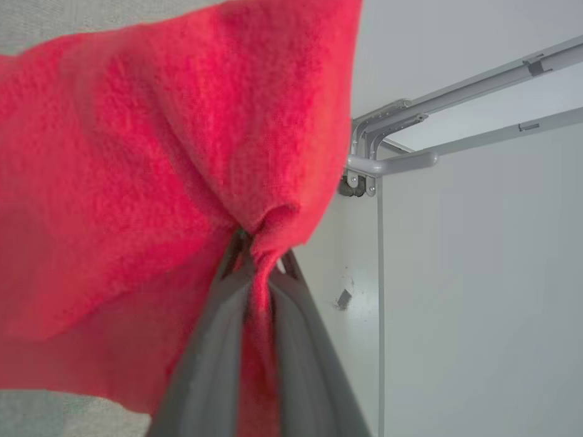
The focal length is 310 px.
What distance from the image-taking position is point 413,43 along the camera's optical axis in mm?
728

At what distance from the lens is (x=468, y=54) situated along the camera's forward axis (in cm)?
77.1

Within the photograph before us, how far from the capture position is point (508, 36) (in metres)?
0.719

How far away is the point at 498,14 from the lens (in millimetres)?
661

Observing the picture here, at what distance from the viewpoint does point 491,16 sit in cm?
66.8

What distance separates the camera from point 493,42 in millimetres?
736

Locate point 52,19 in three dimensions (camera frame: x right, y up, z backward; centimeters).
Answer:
(-17.0, 14.3, -19.6)

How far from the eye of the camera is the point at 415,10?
64.2cm

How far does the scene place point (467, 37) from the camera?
0.719m

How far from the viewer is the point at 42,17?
0.192 metres
